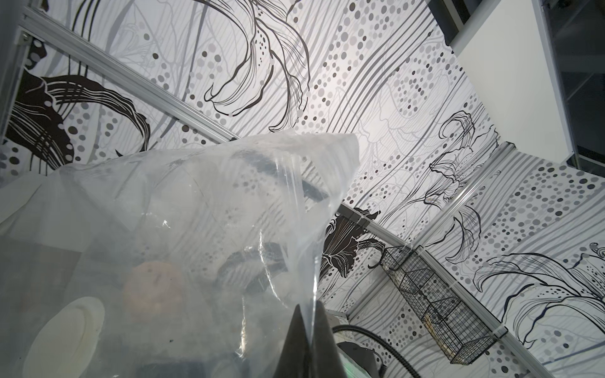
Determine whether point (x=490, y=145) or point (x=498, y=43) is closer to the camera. point (x=498, y=43)
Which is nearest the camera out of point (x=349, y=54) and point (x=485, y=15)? point (x=349, y=54)
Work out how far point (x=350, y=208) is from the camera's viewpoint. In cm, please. 72.1
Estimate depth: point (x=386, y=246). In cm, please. 89.6
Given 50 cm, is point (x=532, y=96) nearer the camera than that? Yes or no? no
